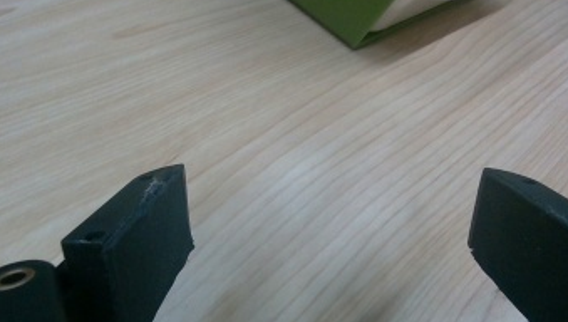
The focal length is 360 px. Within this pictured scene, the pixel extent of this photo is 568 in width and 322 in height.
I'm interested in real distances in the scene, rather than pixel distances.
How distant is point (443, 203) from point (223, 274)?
9.1 cm

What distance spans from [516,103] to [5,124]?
243mm

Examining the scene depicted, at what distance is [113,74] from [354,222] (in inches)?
5.39

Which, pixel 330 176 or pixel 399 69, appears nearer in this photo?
pixel 330 176

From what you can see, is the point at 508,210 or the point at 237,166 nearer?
the point at 508,210

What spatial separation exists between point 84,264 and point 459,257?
123 millimetres

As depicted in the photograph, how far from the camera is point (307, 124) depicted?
0.169 meters

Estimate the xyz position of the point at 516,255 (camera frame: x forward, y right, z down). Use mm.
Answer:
(71, 47, 19)

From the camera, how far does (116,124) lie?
16.3 centimetres

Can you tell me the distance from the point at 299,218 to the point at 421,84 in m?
0.105

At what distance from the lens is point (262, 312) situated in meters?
0.117

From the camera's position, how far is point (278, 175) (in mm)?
151

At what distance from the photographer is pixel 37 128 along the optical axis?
0.527 ft

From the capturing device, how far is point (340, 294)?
0.400 ft

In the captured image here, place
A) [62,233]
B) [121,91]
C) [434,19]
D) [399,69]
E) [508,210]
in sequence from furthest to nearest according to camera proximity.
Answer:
[434,19], [399,69], [121,91], [62,233], [508,210]

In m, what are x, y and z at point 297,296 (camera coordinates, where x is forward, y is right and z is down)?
(0.121, 0.005, 0.046)

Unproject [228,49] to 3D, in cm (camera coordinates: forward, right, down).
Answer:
(20.0, -3.0, -6.0)

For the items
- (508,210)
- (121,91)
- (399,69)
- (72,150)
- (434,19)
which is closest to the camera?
(508,210)

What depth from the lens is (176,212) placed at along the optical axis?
9.1cm

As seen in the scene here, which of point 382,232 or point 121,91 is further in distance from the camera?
point 121,91

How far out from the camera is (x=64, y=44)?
0.643 feet

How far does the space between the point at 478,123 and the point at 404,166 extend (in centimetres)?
5.1

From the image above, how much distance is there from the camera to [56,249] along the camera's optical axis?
0.127 m
